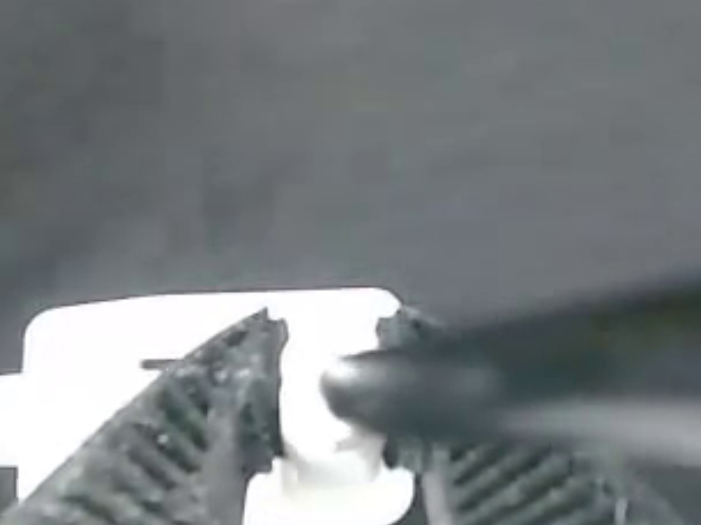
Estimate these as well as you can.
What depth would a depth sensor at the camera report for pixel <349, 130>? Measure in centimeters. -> roughly 16.6 centimeters
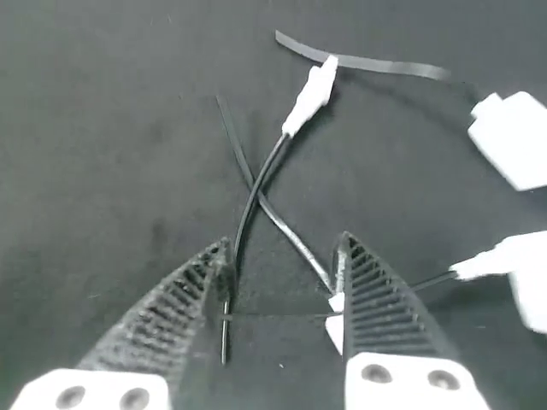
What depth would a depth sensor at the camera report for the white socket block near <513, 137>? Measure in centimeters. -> roughly 20.2 centimeters
